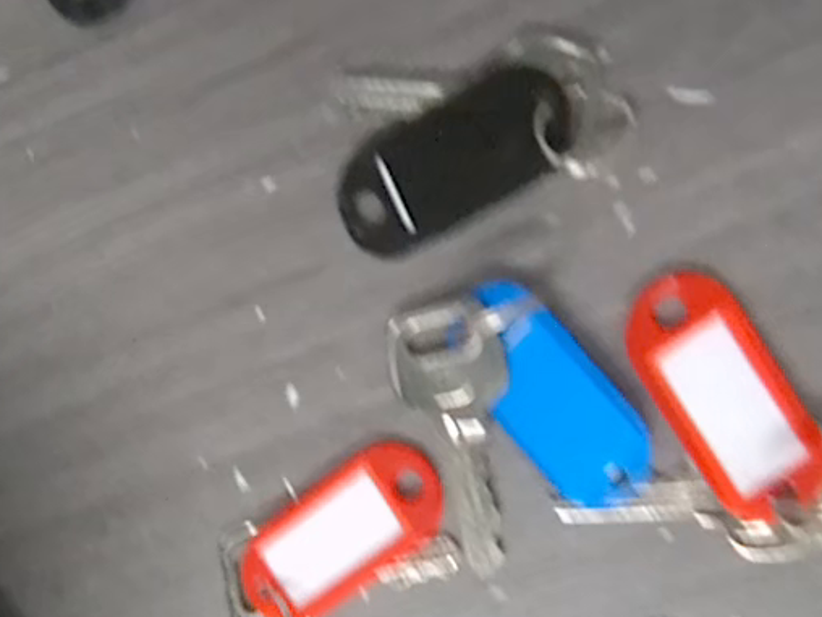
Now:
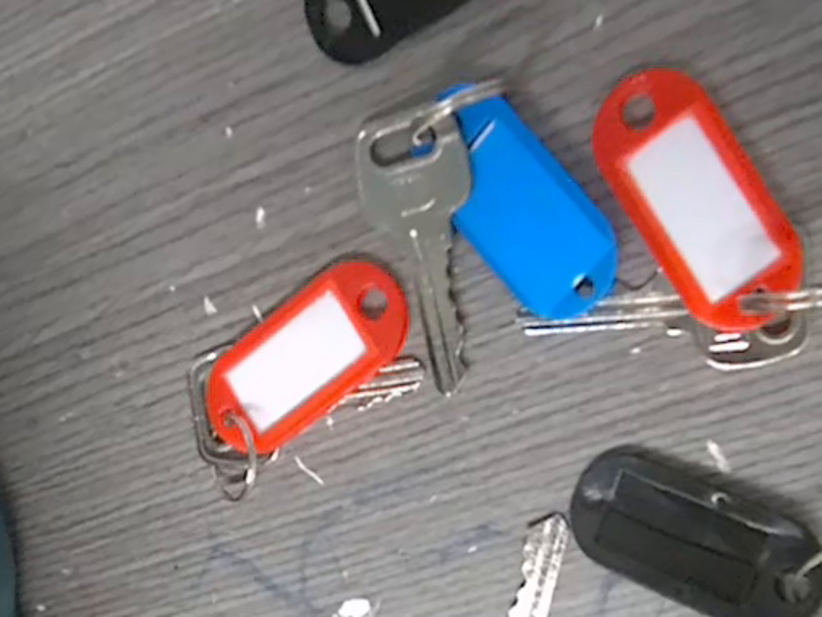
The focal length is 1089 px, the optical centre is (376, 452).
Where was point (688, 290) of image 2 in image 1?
[718, 482]
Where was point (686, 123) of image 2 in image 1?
[716, 326]
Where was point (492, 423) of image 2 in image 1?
[527, 599]
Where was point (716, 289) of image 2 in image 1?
[744, 482]
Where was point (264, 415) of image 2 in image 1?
[300, 589]
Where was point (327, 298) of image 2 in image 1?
[362, 478]
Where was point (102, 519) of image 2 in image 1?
out of view
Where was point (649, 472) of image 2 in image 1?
out of view
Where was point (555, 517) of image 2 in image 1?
out of view
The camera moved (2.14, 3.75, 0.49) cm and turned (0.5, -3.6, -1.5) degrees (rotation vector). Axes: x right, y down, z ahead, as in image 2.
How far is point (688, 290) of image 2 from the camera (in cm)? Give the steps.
Match in image 1: (718, 482)
Lens distortion: small, but non-square pixels can throw off triangulation
Depth ≈ 20.2 cm
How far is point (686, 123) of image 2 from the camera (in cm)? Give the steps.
Match in image 1: (716, 326)
Lens distortion: small, but non-square pixels can throw off triangulation
Depth ≈ 19.8 cm
